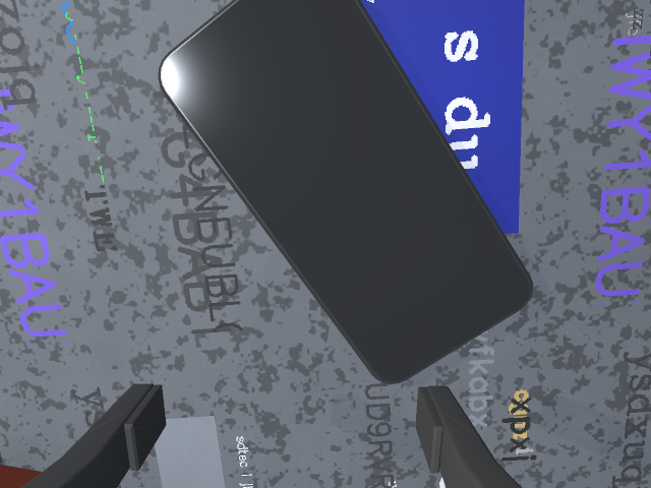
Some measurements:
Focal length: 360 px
As far as I can tell, pixel 165,386 is 14.5 centimeters from the camera.
The phone at 347,177 appears at a camera distance of 12.1 centimeters.
The distance from the camera to pixel 320,154 is 11.9 centimeters.
The direct distance between pixel 165,386 and the phone at 347,177 works out to 11.0 centimeters.
Pixel 514,127 is at a depth of 12.5 centimeters.
Of the two, pixel 373,384 and pixel 272,110, the one nearest the camera is pixel 272,110.
